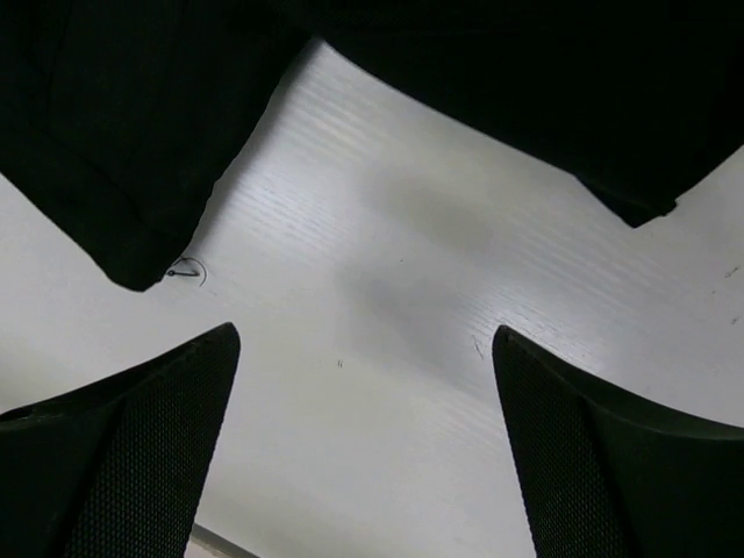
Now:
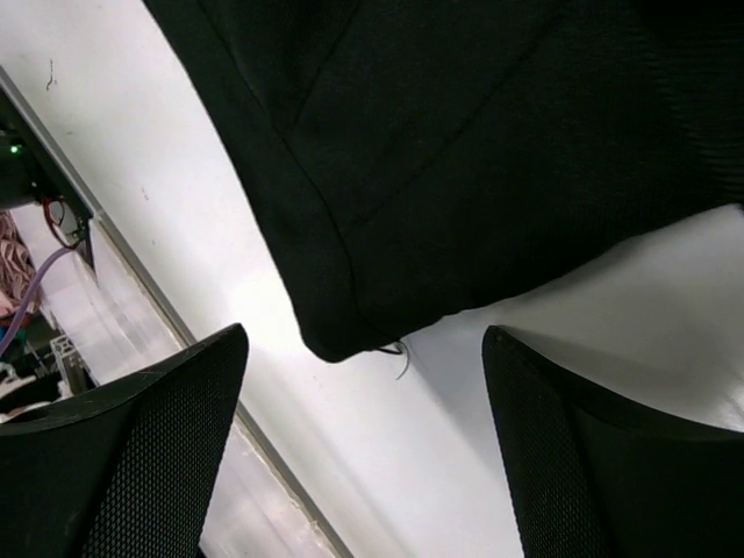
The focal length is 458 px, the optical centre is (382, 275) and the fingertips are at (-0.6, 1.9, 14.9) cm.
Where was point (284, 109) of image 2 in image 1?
[34, 101]
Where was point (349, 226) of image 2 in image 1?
[118, 173]
